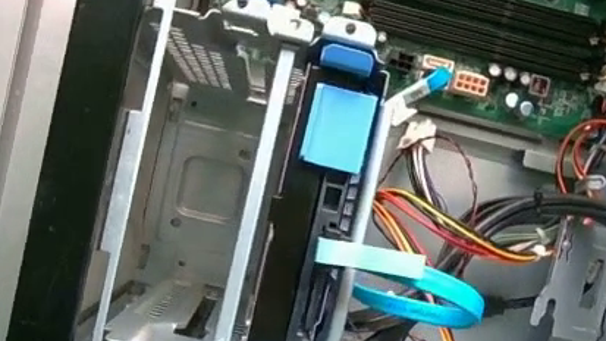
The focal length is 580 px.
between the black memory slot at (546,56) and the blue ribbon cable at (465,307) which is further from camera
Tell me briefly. The black memory slot.
